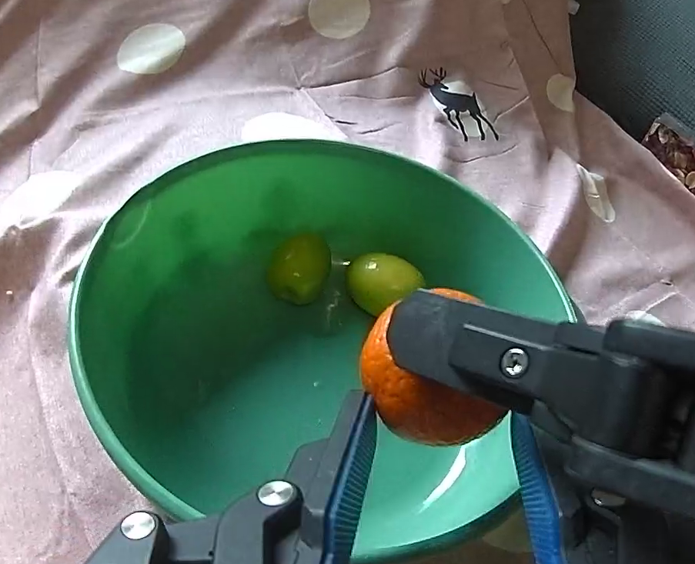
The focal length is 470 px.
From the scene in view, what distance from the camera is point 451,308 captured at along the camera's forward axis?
9.5 cm

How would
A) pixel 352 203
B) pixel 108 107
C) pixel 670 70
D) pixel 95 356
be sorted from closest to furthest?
pixel 95 356 < pixel 352 203 < pixel 108 107 < pixel 670 70

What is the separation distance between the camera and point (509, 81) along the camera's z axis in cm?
47.6

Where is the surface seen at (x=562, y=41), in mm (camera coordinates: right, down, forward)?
(266, -322, 516)

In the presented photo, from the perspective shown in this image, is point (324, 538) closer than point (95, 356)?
Yes

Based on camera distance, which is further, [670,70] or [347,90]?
[670,70]

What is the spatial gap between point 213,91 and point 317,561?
414mm

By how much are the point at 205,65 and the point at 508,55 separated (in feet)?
1.08

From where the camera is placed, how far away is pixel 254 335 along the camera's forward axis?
24.6cm

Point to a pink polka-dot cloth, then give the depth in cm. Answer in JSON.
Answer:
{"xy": [218, 38], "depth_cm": 41.9}

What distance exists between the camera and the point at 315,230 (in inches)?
10.84

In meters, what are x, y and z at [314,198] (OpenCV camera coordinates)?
(-0.019, -0.047, 0.263)

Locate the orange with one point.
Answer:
(426, 392)

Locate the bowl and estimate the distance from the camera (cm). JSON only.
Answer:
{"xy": [95, 276], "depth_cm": 16.8}

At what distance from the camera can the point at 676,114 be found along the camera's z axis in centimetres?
47.3

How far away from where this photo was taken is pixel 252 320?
0.25 m

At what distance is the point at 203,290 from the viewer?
0.25m

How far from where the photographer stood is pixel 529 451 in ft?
0.29

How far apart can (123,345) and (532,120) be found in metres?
0.46

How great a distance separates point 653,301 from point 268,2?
18.99 inches
